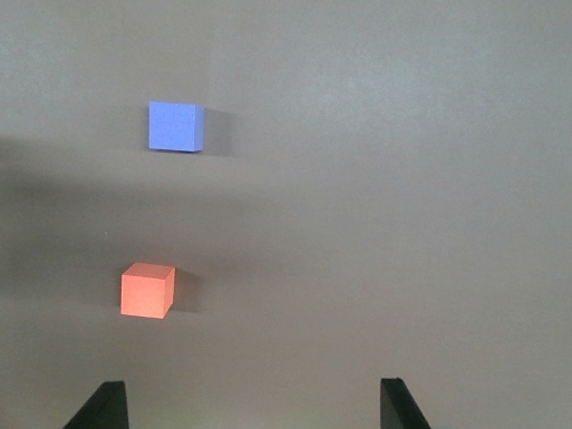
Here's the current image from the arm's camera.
Checking: how far is the purple block at <176, 127> from my camera right now? approx. 56.4 cm
Range to point <465, 371>? approx. 68.9 cm
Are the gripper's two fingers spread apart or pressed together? The gripper's two fingers are spread apart.
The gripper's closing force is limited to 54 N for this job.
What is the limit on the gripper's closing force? 54 N
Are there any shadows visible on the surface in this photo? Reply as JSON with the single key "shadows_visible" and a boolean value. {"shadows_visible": true}
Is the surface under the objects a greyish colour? Yes, the surface is a greyish colour.
Estimate how far from the lens point <453, 348> is. approx. 68.1 cm
